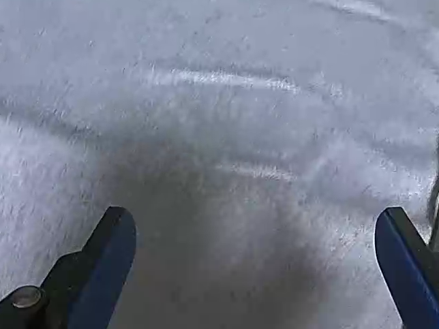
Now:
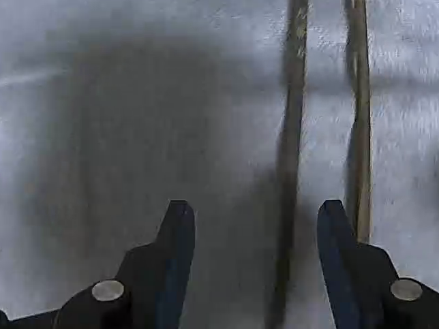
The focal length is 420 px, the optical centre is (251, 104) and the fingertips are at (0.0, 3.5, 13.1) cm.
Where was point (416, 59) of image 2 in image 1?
out of view
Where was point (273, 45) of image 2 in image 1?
[421, 193]
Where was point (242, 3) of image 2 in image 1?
[404, 159]
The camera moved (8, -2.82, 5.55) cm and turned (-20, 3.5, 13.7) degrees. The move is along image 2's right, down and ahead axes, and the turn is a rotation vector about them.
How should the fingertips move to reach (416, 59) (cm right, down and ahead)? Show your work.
In image 1: out of view, so can't triangulate
Estimated depth: about 19.8 cm
Right of the camera: about 8.2 cm
Down from the camera: about -2.3 cm
Offset = (right, down, depth) - fingertips = (8.2, -2.3, 19.8) - (0.0, 3.5, 13.1) = (8.2, -5.8, 6.7) cm
Is that point where the fingertips would close? no
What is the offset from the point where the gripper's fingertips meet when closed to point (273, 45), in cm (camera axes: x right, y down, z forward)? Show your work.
In image 1: (421, 193)
Lens distortion: too large to triangulate
Estimated depth: about 19.1 cm
Right of the camera = (x - centre x) * depth / focal length = (273 - 251) * 19.1 / 420 = 1.0 cm
Down from the camera = (y - centre y) * depth / focal length = (45 - 104) * 19.1 / 420 = -2.7 cm
Offset = (right, down, depth) - fingertips = (1.0, -2.7, 19.1) - (0.0, 3.5, 13.1) = (1.0, -6.2, 6.0) cm
Is that point where the fingertips would close? no
